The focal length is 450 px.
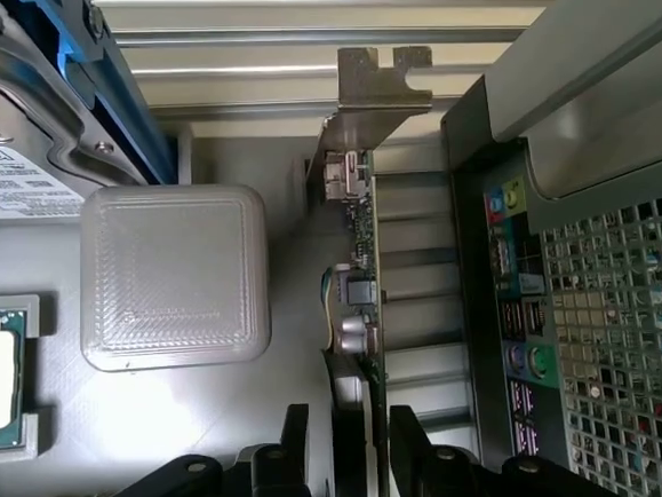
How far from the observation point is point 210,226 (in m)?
0.067

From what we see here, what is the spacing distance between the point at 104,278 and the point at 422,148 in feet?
0.633

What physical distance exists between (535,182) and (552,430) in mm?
97

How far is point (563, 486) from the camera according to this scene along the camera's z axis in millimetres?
88

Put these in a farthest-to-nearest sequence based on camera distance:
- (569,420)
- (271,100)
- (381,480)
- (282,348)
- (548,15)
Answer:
(271,100) > (282,348) > (569,420) > (548,15) > (381,480)

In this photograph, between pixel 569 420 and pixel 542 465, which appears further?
pixel 569 420

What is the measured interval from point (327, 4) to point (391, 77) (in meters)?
0.179

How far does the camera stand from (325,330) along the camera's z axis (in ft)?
0.687

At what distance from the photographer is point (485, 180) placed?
0.699 feet

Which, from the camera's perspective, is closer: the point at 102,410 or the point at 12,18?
the point at 12,18

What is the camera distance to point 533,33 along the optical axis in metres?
0.152

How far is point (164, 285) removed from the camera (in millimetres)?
65

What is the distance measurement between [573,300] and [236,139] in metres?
0.159

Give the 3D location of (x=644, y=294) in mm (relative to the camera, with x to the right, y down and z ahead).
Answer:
(91, 14, 133)

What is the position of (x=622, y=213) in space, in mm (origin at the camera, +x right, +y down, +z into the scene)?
(89, -11, 139)

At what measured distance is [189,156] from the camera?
0.172m

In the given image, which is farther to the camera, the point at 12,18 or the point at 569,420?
the point at 569,420

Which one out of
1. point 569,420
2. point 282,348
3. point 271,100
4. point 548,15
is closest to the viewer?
point 548,15

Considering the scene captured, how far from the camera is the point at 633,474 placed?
0.141 meters

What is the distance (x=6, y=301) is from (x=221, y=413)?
100mm

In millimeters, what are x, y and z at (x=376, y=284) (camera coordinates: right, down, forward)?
(12, 9, 119)

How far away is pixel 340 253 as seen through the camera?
8.48 inches
